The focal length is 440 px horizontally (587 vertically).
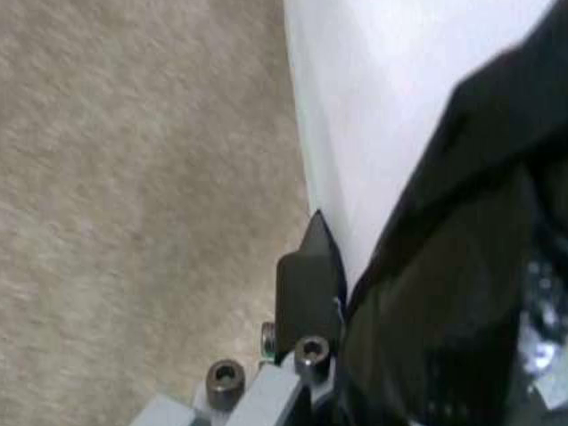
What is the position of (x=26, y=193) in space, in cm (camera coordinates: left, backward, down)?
(14.4, -24.6, -0.8)

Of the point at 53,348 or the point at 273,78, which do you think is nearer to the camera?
the point at 53,348

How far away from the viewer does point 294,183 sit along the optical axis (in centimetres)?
35.6

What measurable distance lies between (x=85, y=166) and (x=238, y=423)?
22.3 cm

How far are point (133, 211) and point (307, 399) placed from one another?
0.730ft

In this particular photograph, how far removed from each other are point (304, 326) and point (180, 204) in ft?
0.69

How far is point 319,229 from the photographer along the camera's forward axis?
13.5cm

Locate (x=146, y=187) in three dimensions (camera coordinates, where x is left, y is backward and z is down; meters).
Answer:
(0.089, -0.285, -0.012)

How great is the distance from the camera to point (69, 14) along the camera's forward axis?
25.0 centimetres

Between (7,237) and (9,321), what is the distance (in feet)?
0.12

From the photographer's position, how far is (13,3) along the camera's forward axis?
0.771ft

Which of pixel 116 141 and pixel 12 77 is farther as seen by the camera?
pixel 116 141

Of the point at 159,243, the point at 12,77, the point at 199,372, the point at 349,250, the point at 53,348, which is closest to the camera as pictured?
the point at 349,250

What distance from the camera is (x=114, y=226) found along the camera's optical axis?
0.28 m

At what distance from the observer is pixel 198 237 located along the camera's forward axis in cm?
31.0

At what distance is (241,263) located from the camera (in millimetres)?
333

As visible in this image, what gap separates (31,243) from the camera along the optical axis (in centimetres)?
24.9

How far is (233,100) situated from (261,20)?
0.161ft

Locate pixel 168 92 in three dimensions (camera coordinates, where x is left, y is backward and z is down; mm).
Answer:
(75, -288, -59)

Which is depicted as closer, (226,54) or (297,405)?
(297,405)

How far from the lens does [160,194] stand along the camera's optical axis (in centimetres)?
29.1

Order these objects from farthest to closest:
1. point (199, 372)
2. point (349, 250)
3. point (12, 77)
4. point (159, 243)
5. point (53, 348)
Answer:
point (199, 372) → point (159, 243) → point (53, 348) → point (12, 77) → point (349, 250)

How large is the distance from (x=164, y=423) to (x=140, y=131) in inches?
8.86
